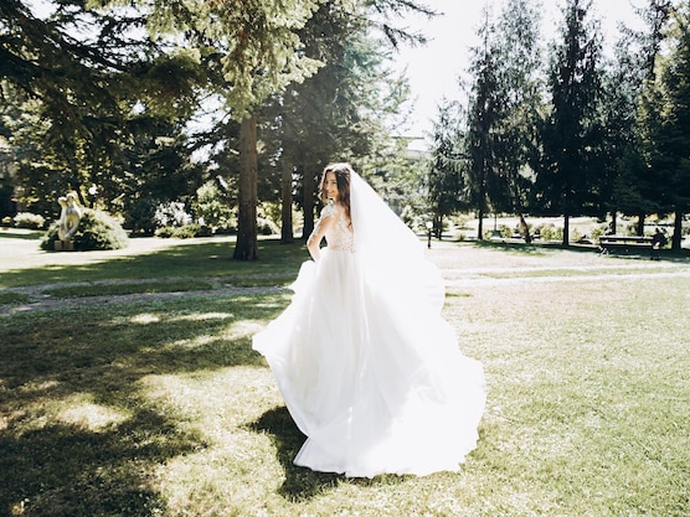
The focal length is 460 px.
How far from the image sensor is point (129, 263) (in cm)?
1781

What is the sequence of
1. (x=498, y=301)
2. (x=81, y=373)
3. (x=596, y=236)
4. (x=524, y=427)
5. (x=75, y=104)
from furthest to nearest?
(x=596, y=236)
(x=498, y=301)
(x=75, y=104)
(x=81, y=373)
(x=524, y=427)

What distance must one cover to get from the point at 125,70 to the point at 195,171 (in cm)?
1389

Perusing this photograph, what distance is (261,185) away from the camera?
1139 inches

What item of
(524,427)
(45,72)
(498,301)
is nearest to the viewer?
(524,427)

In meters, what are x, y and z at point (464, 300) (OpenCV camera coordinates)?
(2.87, 1.01, 10.98)

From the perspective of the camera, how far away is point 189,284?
12.7 meters

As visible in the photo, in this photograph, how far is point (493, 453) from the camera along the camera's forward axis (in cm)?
397

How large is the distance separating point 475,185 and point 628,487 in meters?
33.6

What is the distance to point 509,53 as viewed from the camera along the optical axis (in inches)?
1379

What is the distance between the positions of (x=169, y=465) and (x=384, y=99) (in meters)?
25.4

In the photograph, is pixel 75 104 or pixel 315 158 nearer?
pixel 75 104

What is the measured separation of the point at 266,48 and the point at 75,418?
18.8ft

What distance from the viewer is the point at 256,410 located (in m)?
4.83

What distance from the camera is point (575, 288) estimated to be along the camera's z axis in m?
12.7

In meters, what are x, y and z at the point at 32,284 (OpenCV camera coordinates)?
(-8.50, 0.71, 12.44)

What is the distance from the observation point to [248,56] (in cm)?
734

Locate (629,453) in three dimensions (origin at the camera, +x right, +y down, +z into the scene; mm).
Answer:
(2473, 1692, 3971)

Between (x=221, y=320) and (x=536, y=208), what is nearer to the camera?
(x=221, y=320)

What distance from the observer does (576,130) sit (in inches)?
1185

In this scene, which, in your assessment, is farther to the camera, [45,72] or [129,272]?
[129,272]

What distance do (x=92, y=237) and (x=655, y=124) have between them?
101 ft

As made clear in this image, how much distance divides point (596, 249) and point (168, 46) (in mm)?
24920
